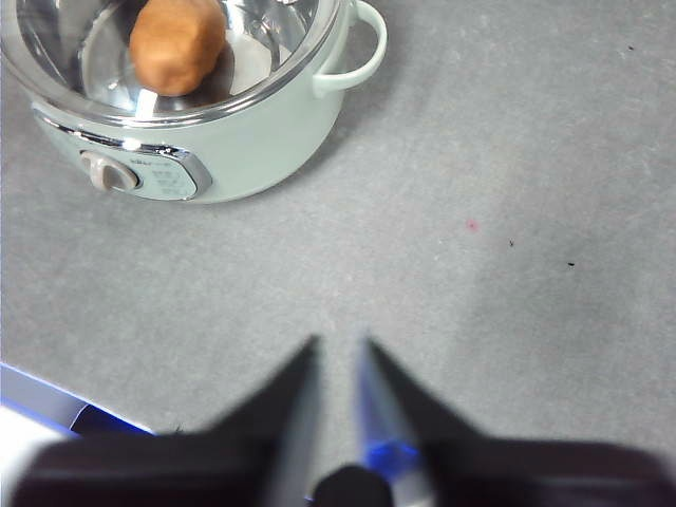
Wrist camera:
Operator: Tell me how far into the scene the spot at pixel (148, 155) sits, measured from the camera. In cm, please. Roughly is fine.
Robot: 31 centimetres
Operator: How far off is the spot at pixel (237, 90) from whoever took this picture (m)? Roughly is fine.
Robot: 0.41 metres
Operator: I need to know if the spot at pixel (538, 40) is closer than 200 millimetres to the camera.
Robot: no
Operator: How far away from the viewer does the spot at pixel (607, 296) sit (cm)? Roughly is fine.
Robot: 41 centimetres
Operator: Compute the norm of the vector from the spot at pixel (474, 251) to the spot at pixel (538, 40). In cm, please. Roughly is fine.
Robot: 24 centimetres
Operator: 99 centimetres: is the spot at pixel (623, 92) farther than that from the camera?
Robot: no
